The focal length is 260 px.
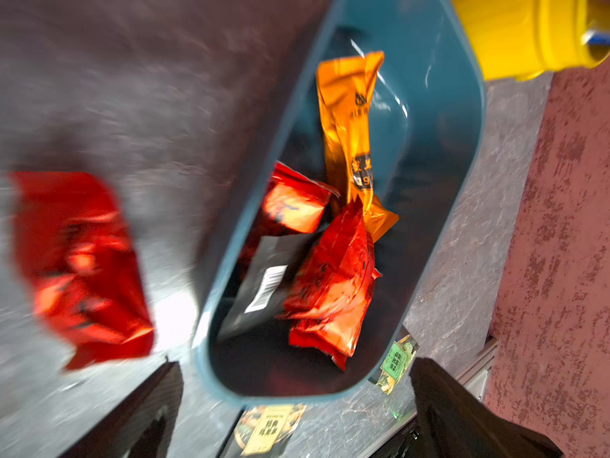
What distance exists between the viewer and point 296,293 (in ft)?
0.515

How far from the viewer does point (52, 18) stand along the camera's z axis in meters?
0.110

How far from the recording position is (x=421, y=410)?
93 millimetres

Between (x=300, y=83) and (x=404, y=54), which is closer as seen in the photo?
(x=300, y=83)

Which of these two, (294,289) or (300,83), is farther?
(294,289)

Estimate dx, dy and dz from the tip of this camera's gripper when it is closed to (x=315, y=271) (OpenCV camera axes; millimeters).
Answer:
(9, -26, 63)

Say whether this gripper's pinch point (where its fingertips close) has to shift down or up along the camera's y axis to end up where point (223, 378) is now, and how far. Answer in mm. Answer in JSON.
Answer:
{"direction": "down", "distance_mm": 25}

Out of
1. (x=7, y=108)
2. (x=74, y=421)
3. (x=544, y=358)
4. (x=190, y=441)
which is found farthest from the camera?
(x=544, y=358)

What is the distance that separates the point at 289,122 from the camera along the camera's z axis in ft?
0.370

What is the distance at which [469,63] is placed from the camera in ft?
0.578

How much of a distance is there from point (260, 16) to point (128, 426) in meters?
0.193

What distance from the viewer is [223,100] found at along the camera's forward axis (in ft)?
0.515

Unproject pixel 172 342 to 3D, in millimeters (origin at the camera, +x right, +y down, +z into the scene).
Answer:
(-94, 75, 179)

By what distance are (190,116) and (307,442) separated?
339mm

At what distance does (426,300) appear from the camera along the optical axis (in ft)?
1.207

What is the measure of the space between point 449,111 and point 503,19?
2.44 inches

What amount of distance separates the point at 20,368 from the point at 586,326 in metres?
0.735

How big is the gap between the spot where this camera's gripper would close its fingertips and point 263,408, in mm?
187

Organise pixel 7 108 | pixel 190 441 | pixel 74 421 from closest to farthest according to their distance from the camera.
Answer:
pixel 7 108 → pixel 74 421 → pixel 190 441

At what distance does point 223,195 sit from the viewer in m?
0.172

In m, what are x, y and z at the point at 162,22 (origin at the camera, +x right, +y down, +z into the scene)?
(-0.075, -0.101, 0.131)

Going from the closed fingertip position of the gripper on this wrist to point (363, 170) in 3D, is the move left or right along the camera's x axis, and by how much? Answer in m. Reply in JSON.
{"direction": "right", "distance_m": 0.045}

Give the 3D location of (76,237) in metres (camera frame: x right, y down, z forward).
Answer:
(-0.098, 0.004, 0.107)

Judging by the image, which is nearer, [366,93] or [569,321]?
[366,93]

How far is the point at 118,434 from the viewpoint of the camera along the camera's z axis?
6.3 cm

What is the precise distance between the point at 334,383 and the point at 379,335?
0.053m

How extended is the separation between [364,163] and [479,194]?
27.3 centimetres
